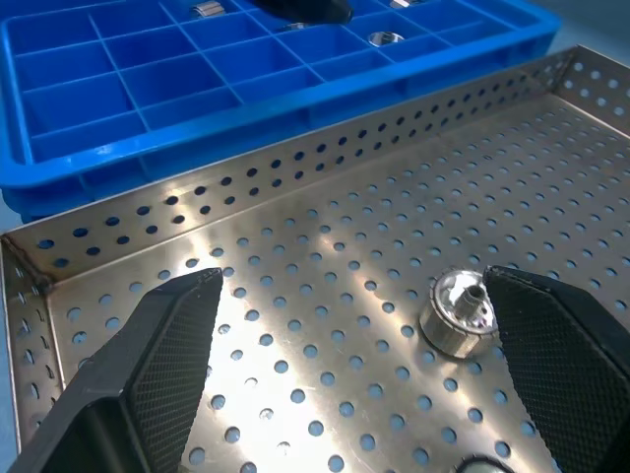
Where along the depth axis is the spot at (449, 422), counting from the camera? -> 16.7 cm
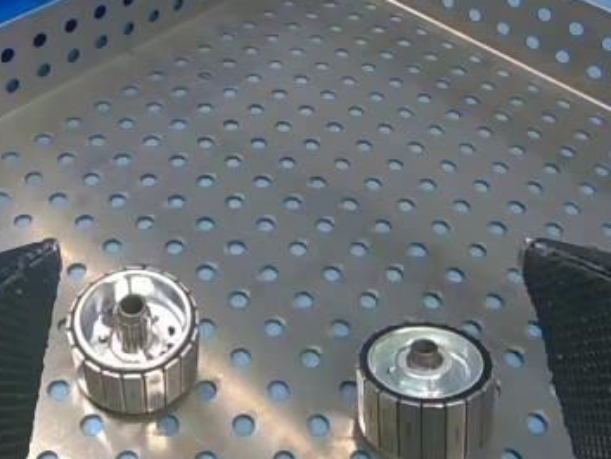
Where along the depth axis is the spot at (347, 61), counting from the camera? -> 33.8 cm
